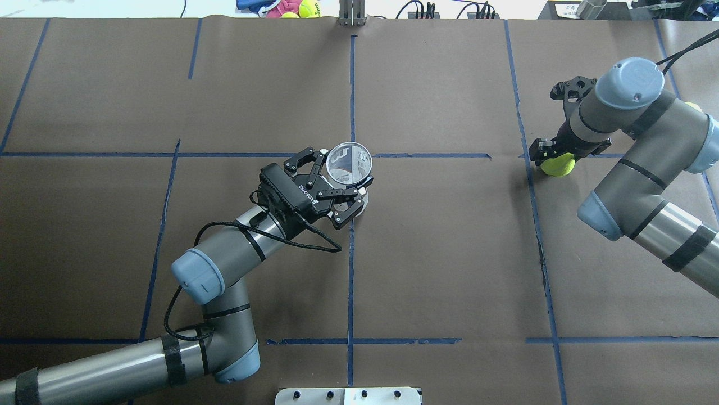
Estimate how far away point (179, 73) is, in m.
0.972
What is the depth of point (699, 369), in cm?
74.2
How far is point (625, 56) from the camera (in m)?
0.994
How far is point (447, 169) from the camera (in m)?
0.891
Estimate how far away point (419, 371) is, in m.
0.737
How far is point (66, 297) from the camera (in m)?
0.776
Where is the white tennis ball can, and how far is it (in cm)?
(349, 163), 74.7 cm
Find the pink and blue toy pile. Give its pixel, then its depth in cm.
(265, 9), 116.3 cm
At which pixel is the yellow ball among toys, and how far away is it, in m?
(308, 9), 1.113 m
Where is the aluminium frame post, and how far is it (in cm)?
(351, 12), 99.0 cm
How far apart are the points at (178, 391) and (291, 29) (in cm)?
86.8
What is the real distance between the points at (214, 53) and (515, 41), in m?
0.769
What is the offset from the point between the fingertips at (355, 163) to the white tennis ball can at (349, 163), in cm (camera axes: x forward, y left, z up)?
6.9, 1.3, 0.7
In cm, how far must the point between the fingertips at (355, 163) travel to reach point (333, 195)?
8.4
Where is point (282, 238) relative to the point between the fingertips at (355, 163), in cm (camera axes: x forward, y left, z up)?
-9.2, 10.7, -12.1
